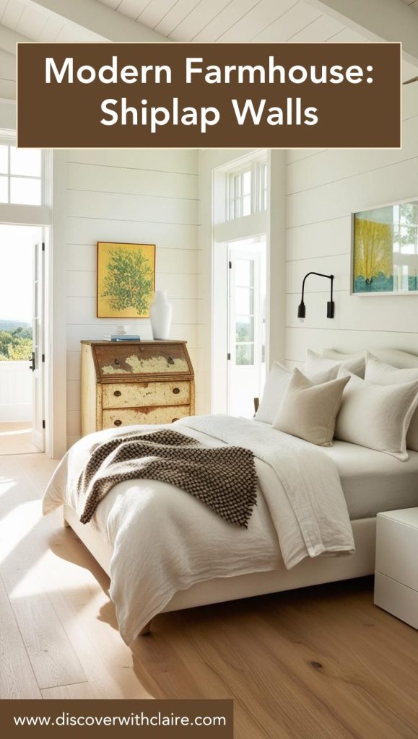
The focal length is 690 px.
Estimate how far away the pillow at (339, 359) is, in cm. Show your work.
Endpoints: (305, 360), (365, 365)
Physical span ≈ 36.0 cm
Apparent span = √((365 - 305)² + (365 - 360)²) = 60 px
Distance from the camera = focal length · physical span / apparent span = 690 · 36.0 / 60 = 414.0 cm
